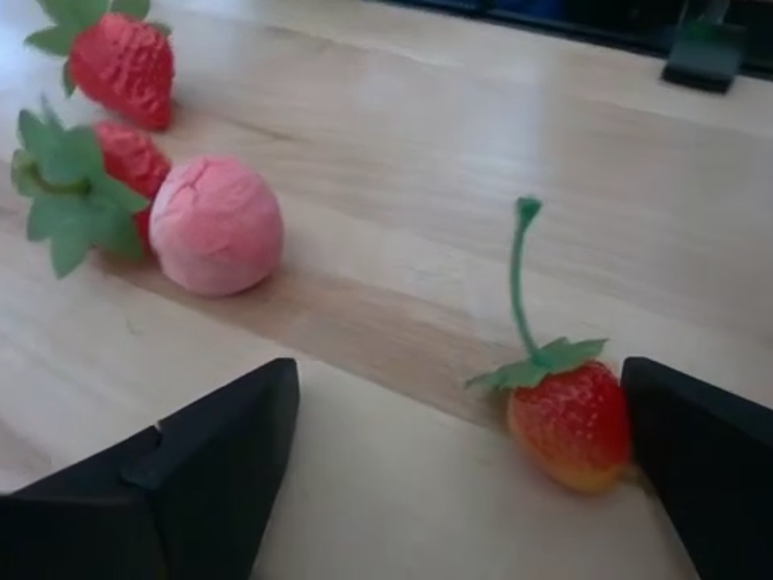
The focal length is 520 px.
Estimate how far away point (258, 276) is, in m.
0.13
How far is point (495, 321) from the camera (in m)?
0.13
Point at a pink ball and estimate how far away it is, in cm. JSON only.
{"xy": [216, 226], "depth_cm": 11.9}
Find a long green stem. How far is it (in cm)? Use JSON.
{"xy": [519, 287], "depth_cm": 13.6}
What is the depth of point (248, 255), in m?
0.12
